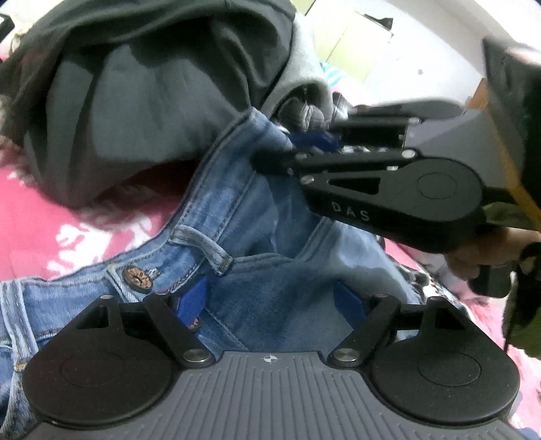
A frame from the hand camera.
Operator: How much distance separates the camera from the point at (452, 298)?
Robot: 0.438 m
Operator: Tell me the distance from the viewpoint to the point at (98, 78).
Robot: 0.127 m
Operator: Need depth of the point at (227, 6) from the camera.
Robot: 0.142 m
Operator: distance from camera to the point at (100, 248)?
Robot: 0.138 m
Operator: between the point at (72, 254) and the point at (399, 66) which is further from camera
Robot: The point at (399, 66)
Operator: Judging from the image, how far is the point at (476, 308) from the point at (72, 254)?
Robot: 0.791 m
Operator: How much distance separates the camera from the point at (476, 308)?
Robot: 0.484 m
